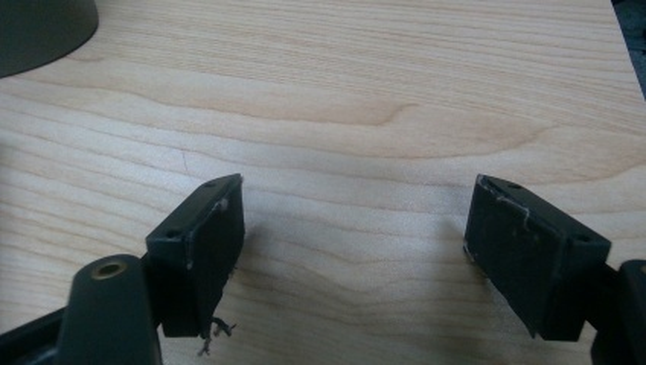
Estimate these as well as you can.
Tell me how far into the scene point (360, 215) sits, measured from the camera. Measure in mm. 109 mm
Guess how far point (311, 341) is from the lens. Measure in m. 0.091 m
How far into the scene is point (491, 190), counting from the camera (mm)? 80 mm
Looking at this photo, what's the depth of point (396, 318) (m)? 0.094 m
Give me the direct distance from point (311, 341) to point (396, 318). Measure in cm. 2.5 cm
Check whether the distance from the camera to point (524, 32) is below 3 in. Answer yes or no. no
